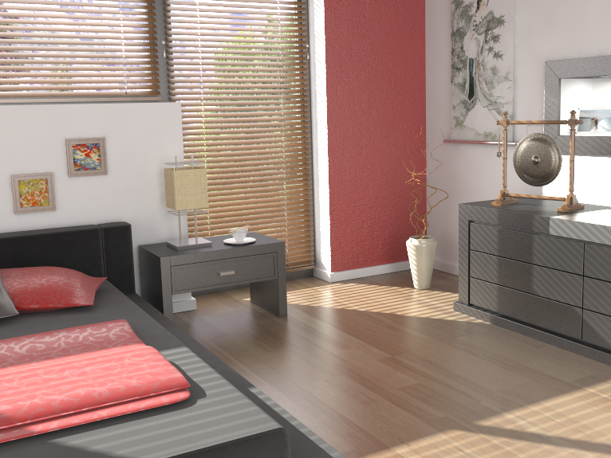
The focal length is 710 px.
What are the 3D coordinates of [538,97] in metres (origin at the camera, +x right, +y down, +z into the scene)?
(1.33, -0.75, 3.99)

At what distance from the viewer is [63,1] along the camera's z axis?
388 cm

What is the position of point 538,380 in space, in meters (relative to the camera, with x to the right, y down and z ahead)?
(0.96, 0.63, 2.92)

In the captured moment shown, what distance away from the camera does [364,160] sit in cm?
472

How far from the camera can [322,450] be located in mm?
1999

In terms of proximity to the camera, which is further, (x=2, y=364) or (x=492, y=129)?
(x=492, y=129)

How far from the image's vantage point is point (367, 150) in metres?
4.72

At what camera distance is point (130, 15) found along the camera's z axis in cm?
411

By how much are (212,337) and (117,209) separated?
2.93 feet

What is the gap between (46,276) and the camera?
124 inches

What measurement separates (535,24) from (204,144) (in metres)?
2.09

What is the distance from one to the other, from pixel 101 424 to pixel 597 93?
3.23 m

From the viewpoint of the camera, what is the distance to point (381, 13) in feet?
15.2

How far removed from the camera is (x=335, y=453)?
1976mm

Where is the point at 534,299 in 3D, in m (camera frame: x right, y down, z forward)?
(1.12, 0.35, 3.44)

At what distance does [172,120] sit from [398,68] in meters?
1.65

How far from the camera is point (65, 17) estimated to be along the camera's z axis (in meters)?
3.88

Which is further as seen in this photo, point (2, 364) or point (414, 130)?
point (414, 130)

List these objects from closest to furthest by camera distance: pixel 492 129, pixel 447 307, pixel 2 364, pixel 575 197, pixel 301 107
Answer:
pixel 2 364
pixel 575 197
pixel 447 307
pixel 492 129
pixel 301 107

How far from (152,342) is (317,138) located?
239cm

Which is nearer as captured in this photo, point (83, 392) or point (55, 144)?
point (83, 392)

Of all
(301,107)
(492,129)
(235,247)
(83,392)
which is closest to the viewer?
(83,392)

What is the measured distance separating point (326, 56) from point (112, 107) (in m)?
1.42
